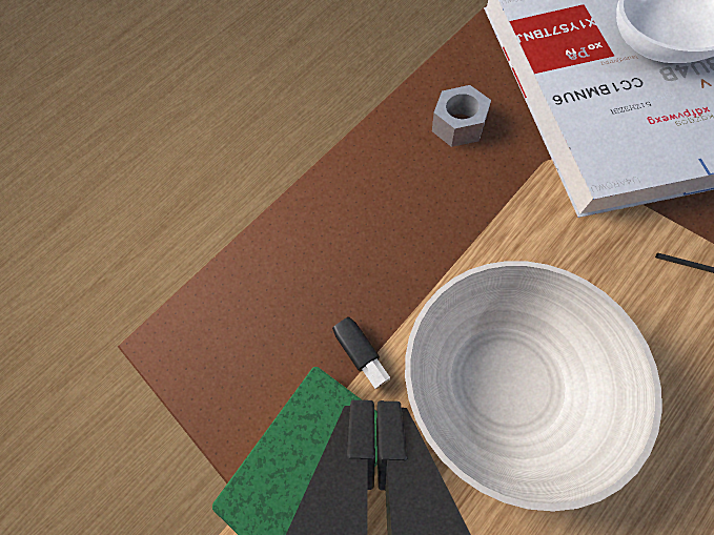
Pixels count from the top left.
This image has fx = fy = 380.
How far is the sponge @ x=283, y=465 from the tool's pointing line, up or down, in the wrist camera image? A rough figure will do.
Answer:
4 inches down
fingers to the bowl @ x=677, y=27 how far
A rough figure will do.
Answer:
15 inches
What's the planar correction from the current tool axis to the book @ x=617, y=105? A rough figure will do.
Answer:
7 inches to the right and 4 inches up
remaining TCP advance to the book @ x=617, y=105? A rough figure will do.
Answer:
9 inches
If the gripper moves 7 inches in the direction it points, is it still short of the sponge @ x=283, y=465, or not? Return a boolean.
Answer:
false
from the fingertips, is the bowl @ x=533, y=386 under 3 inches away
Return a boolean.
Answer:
false
